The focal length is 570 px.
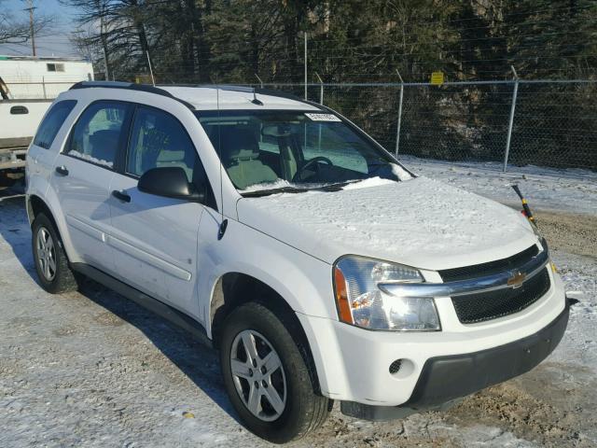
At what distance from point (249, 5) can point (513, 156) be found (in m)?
12.7

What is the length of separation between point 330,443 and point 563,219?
6.38m

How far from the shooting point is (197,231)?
3.28m

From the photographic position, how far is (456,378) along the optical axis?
256cm

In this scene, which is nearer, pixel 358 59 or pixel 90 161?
pixel 90 161

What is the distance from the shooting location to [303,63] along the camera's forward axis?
63.4ft

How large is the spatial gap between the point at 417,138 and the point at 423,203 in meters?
13.0

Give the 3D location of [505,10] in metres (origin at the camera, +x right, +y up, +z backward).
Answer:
(5.77, 5.95, -15.80)

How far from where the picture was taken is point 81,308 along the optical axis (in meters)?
4.89

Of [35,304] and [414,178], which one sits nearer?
[414,178]

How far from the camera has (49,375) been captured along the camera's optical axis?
372 centimetres

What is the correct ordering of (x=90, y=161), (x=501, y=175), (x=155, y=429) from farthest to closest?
(x=501, y=175)
(x=90, y=161)
(x=155, y=429)

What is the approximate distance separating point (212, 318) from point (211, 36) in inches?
859

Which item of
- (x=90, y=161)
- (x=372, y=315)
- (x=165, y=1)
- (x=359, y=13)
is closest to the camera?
(x=372, y=315)

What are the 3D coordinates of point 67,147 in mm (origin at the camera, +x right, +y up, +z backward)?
(-1952, 651, -4785)

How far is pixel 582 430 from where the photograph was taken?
3.13 meters

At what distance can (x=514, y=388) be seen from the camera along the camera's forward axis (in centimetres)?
358

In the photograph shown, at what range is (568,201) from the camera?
950 cm

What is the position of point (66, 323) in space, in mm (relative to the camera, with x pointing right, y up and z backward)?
(-1869, -801, -4562)

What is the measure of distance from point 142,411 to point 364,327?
5.16 feet

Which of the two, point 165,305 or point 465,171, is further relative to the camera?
point 465,171

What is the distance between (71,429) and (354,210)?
77.8 inches

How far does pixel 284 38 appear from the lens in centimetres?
2061
